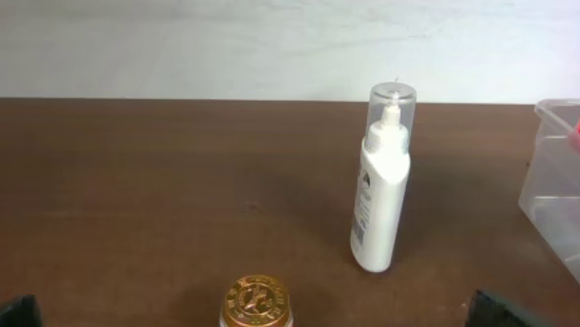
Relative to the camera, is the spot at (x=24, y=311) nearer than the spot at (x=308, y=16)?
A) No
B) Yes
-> B) Yes
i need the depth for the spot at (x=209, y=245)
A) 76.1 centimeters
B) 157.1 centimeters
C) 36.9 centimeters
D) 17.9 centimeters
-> C) 36.9 centimeters
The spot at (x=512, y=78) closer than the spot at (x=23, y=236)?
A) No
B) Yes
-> A) No
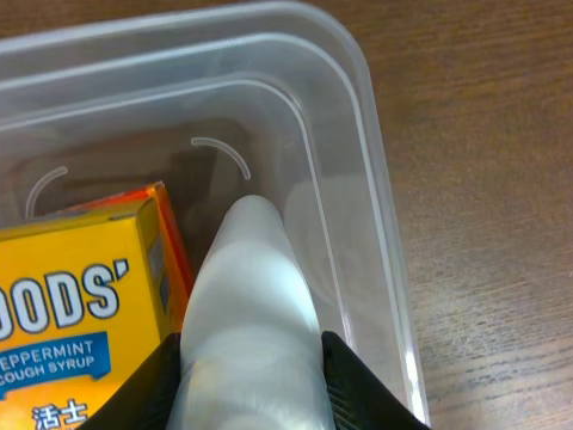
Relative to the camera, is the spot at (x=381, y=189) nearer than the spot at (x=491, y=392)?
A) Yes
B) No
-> A) Yes
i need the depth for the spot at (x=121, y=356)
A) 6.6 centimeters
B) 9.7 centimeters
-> B) 9.7 centimeters
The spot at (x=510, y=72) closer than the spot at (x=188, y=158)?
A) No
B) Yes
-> A) No
